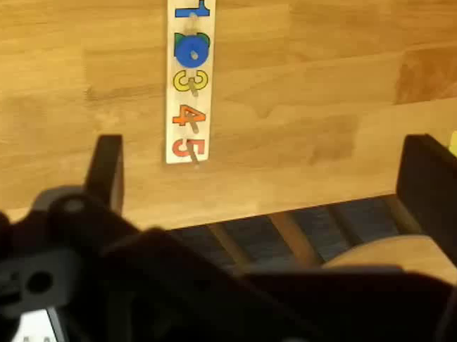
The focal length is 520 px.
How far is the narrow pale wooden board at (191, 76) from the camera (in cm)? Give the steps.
Physical span: about 5.7 cm
Edges: (166, 76), (214, 77)
Span in the image = sqrt((214 - 166)^2 + (77 - 76)^2) = 48 px
Distance = focal length * physical span / span in the image = 520 * 5.7 / 48 = 61.8 cm
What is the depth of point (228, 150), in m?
0.660
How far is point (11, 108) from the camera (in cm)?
58.6
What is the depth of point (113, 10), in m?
0.559
